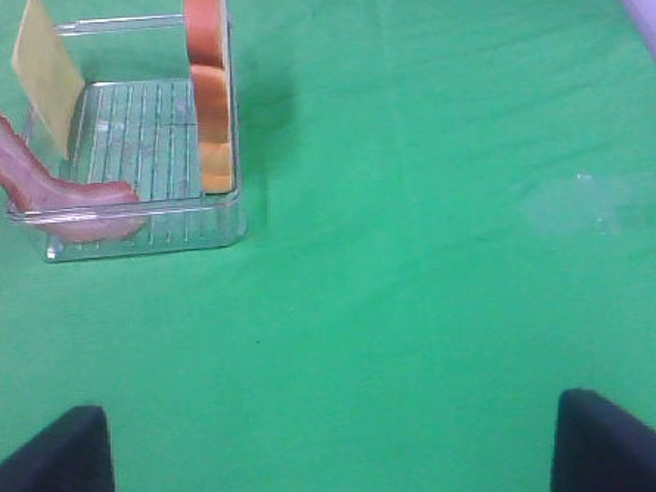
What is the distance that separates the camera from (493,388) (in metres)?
0.40

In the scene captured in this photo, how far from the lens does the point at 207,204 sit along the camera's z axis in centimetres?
43.5

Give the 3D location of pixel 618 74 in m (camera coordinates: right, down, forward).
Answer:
(0.220, -0.130, 0.567)

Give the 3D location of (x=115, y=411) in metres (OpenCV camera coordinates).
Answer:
(-0.112, 0.087, 0.387)

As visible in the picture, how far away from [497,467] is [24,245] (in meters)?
0.31

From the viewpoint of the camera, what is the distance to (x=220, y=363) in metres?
0.41

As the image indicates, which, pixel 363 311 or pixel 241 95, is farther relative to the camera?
pixel 241 95

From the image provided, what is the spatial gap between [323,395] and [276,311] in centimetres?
6.1

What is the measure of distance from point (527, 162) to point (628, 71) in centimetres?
13.7

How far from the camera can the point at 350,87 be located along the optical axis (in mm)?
559

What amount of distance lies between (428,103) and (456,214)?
11.0cm

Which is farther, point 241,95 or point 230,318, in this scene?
point 241,95

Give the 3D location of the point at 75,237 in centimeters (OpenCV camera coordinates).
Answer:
(-15.4, -0.5, 45.1)

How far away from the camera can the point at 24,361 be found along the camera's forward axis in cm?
40.6

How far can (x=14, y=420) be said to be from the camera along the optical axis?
0.38 metres

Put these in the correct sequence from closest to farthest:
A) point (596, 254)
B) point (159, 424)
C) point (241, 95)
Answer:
point (159, 424), point (596, 254), point (241, 95)

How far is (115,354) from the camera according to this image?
40.9 cm

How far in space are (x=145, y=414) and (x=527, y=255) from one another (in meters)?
0.24

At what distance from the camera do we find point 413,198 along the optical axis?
1.590 feet

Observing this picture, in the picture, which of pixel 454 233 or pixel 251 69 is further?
pixel 251 69

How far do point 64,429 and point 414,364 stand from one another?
0.31 m

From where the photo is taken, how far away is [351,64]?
57.7 centimetres

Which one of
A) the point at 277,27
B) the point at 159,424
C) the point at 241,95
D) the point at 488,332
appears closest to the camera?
the point at 159,424
